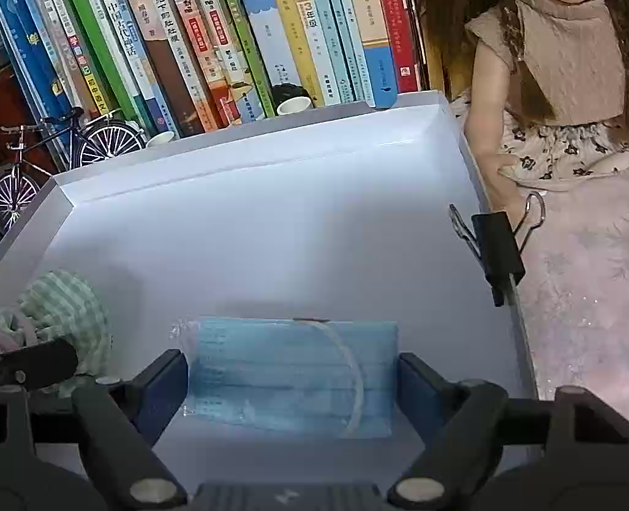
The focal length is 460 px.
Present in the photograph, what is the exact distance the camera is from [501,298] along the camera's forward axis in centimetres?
16.3

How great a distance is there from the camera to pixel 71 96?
35.8 centimetres

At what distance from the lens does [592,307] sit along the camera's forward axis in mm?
193

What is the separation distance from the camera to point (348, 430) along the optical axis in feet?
0.411

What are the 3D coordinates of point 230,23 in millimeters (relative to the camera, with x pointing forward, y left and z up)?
(348, 69, 197)

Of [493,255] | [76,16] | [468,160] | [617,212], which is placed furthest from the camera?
[76,16]

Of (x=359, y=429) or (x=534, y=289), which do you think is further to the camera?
(x=534, y=289)

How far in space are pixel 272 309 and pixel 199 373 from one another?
0.083 metres

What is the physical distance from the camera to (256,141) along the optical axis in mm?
288

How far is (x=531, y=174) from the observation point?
0.254 meters

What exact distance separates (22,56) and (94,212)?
0.181m

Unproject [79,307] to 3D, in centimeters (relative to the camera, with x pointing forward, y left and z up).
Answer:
(19.4, 11.0, -2.5)

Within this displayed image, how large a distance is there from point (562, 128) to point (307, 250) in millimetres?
181

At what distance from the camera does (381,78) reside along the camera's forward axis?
37.3cm

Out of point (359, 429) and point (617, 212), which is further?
point (617, 212)

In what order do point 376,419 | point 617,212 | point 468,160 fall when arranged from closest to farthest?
point 376,419
point 468,160
point 617,212

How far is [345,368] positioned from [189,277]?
0.140m

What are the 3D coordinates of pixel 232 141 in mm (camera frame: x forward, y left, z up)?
(289, 53, 75)

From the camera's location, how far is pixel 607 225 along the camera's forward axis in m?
0.225

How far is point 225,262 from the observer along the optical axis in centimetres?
24.3

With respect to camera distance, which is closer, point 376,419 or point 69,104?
point 376,419

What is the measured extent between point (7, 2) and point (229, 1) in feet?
0.672

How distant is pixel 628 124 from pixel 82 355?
340mm
